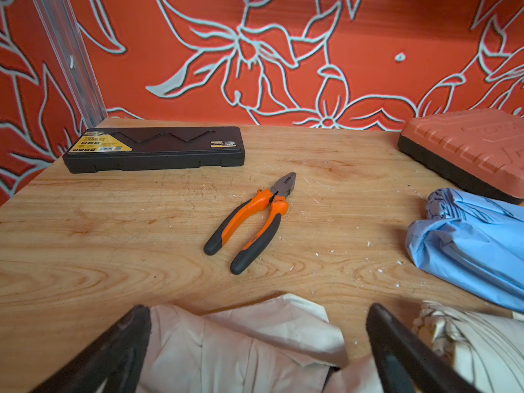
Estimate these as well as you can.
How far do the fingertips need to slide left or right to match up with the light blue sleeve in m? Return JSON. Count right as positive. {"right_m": 0.194}
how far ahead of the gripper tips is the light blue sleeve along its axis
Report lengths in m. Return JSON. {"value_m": 0.079}
